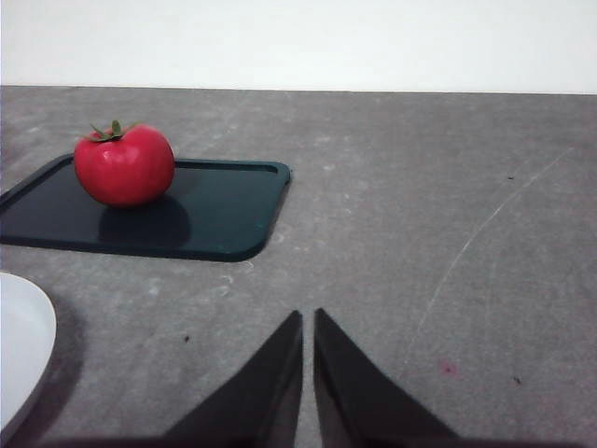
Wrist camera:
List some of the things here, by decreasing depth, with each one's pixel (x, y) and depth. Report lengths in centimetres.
1. black tray: [214, 210]; 38.7 cm
2. red tomato: [134, 165]; 35.7 cm
3. white plate: [28, 316]; 27.4 cm

